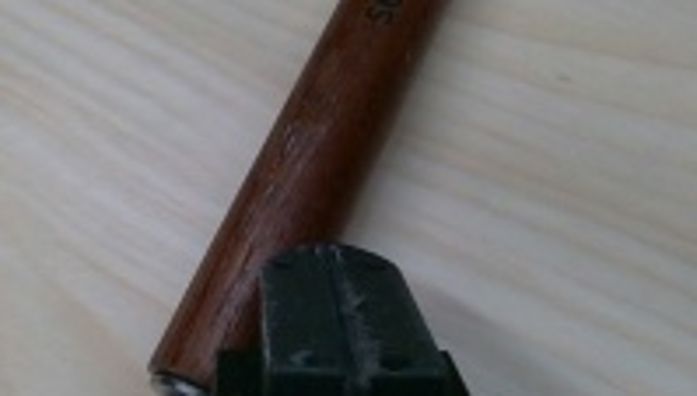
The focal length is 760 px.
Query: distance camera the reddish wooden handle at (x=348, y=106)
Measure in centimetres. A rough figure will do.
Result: Maybe 13 cm.
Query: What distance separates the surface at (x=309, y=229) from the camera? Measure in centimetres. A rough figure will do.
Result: I'd estimate 10 cm.
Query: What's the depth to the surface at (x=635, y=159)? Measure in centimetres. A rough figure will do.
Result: It's 14 cm away.
